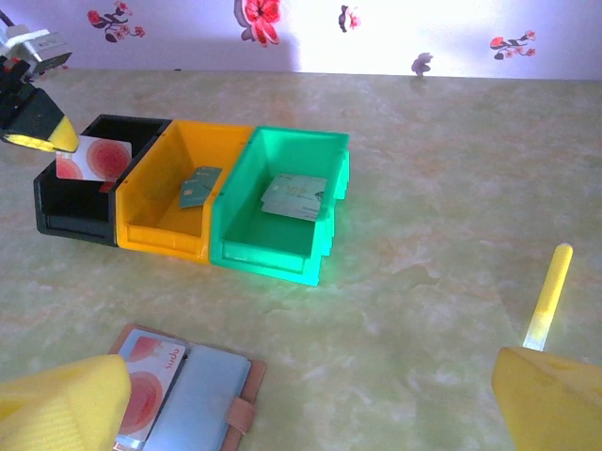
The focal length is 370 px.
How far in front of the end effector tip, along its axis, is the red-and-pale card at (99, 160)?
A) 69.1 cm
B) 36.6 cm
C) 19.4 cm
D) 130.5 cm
B)
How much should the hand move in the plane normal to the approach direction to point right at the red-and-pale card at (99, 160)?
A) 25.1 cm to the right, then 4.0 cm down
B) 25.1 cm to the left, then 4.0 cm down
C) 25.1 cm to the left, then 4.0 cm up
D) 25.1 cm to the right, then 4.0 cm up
B)
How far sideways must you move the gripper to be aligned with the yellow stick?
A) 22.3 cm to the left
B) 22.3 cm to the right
B)
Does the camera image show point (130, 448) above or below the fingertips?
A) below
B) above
A)
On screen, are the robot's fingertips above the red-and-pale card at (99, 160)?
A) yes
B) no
B)
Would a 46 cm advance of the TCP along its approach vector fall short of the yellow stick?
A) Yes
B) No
B)
